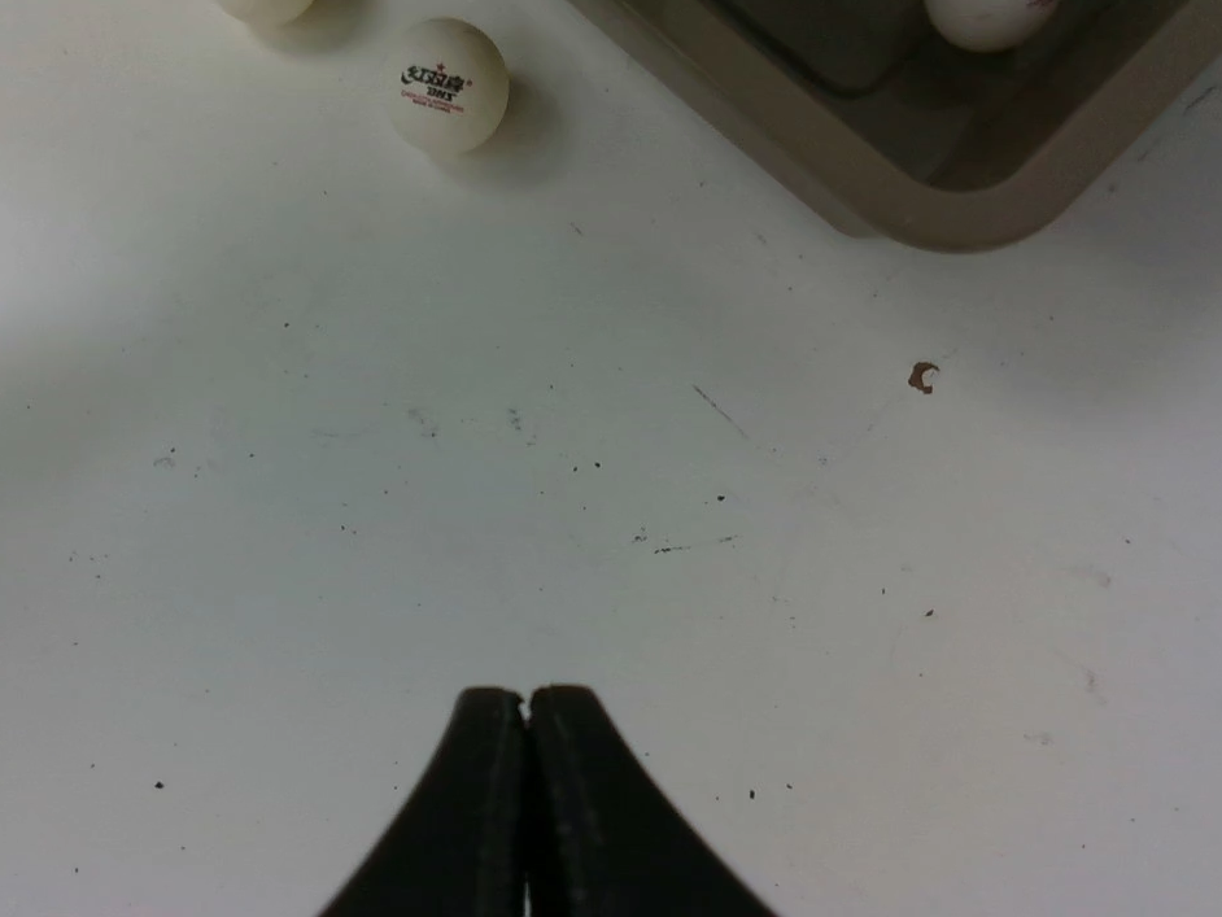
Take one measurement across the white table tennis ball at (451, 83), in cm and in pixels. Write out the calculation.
True size ≈ 3.8 cm
Edges: (386, 105), (505, 66)
Size in pixels = √((505 − 386)² + (105 − 66)²) = 125 px
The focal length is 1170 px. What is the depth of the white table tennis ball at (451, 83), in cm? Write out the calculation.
Distance = focal length × true size / size in pixels = 1170 × 3.8 / 125 = 35.6 cm
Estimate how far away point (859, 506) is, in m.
0.362
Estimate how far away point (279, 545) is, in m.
0.368
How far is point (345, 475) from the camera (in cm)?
37.0
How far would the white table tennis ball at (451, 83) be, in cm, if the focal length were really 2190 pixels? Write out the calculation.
Distance = focal length × true size / size in pixels = 2190 × 3.8 / 125 = 66.6 cm
